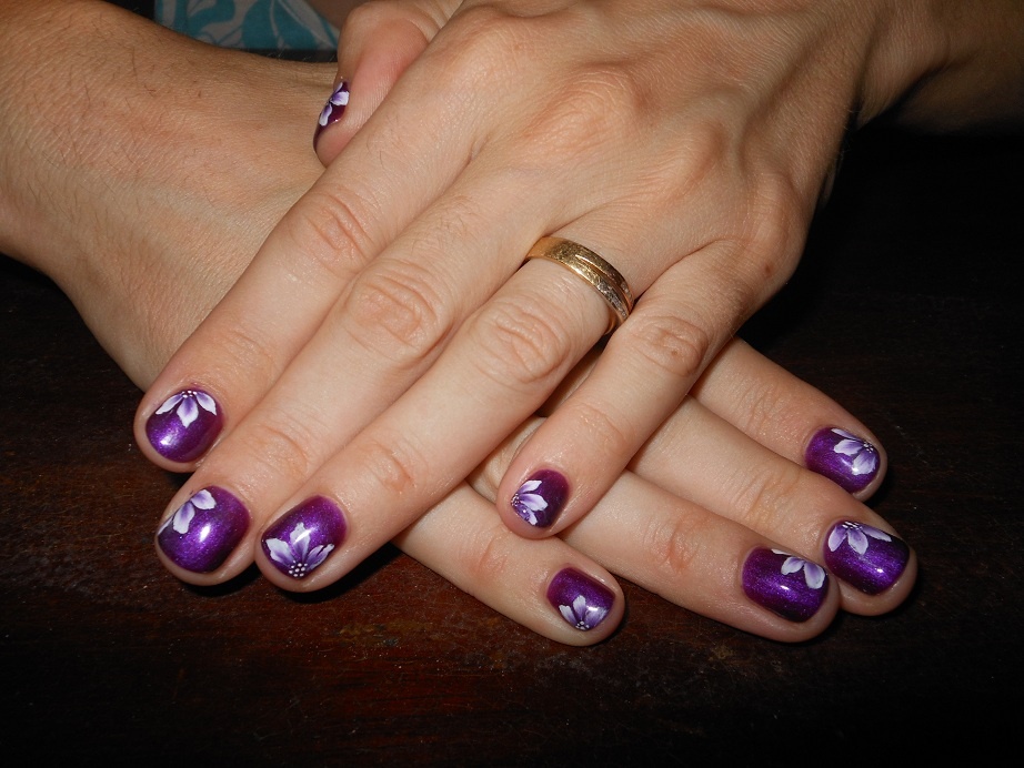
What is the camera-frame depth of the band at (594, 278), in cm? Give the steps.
Edges: (536, 241), (632, 311)
Real size parallel to the image plane ~ 2.0 cm
Apparent size = sqrt((632 - 536)**2 + (311 - 241)**2) = 119 px
Focal length ~ 740 px
Depth = focal length * real size / apparent size = 740 * 2.0 / 119 = 12.4 cm
